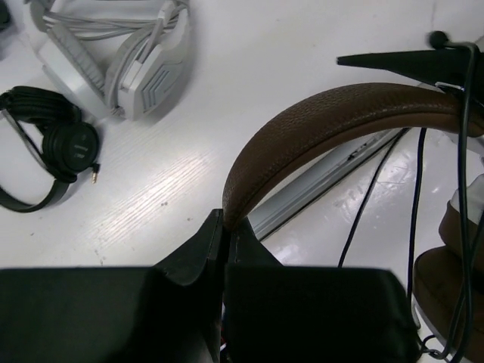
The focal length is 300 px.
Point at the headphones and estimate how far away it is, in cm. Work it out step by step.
Position in the image: (141, 75)
Edges: (40, 60), (184, 60)
Span in the image = 184 − 40 = 144 px
Real span ≈ 15.7 cm
Depth = focal length × real span ÷ span in the image = 300 × 15.7 ÷ 144 = 32.7 cm
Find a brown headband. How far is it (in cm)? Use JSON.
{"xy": [336, 116], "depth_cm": 9.7}
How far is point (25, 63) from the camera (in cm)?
40.5
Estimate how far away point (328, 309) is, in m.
0.031
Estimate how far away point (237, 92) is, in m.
0.420
